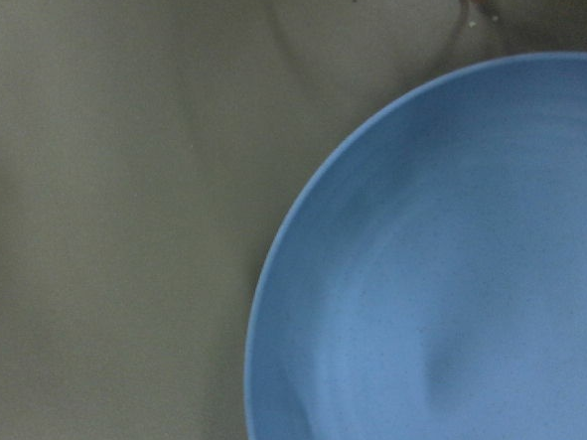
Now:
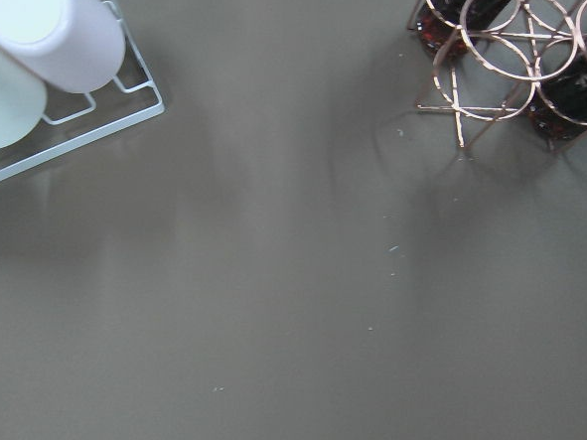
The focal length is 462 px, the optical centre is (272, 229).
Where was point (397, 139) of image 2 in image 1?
[325, 7]
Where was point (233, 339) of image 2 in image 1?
out of view
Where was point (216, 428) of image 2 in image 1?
out of view
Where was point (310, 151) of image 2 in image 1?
[133, 81]
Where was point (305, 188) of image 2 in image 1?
[138, 171]
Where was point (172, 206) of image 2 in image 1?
out of view
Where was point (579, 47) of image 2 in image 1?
out of view
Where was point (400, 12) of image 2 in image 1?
out of view
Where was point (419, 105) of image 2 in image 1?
out of view
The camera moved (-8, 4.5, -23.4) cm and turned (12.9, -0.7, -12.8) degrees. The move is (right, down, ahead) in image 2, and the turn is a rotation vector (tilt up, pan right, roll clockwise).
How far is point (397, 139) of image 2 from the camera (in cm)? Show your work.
Match in image 1: (325, 7)
Lens distortion: small
With the camera's turn undone = (325, 7) rotated by (-12.9, 0.7, 12.8) degrees = (360, 139)
Parallax in x = 360 - 397 = -37 px
Pixels from centre = 360 - 272 = 88 px
Depth = (focal length · move right - pixels from centre · move ahead) / parallax = (462 · (-8) - 88 · (-23.4)) / (-37) = (-3696 - (-2059.2)) / (-37) = -1636.8 / (-37) = 44.2 cm
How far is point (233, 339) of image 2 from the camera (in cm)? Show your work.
Match in image 1: out of view, so can't triangulate
Depth by eye ≈ 38.3 cm
